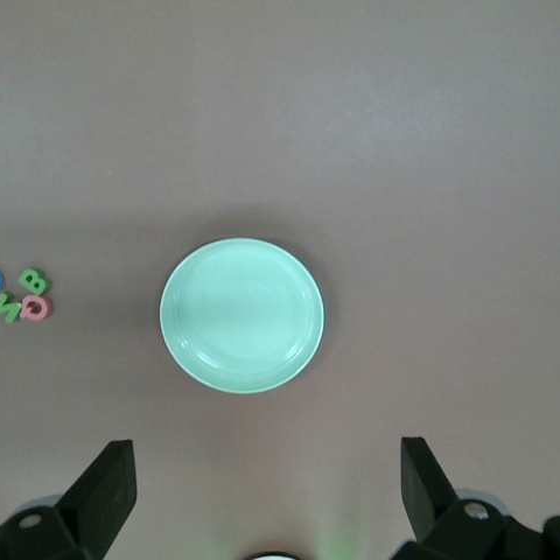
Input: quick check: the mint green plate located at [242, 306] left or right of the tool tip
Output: left
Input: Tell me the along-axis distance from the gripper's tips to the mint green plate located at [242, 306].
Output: about 40.2 cm
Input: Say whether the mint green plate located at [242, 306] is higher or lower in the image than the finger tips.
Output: higher
